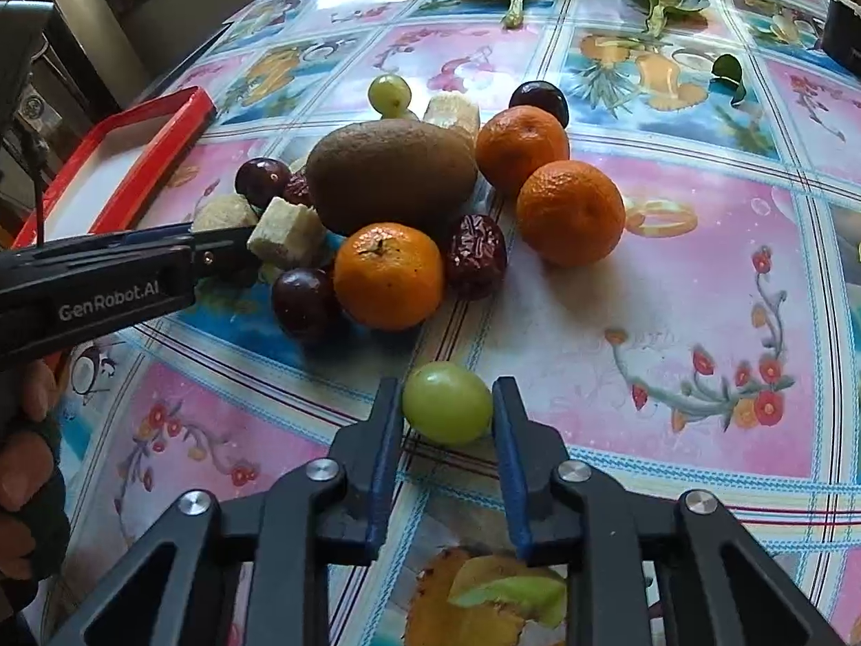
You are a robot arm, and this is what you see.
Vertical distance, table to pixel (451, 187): 2 cm
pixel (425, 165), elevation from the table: 3 cm
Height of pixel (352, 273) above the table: 3 cm
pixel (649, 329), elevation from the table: 0 cm
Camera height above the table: 13 cm
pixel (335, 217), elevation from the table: 2 cm
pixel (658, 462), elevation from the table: 0 cm
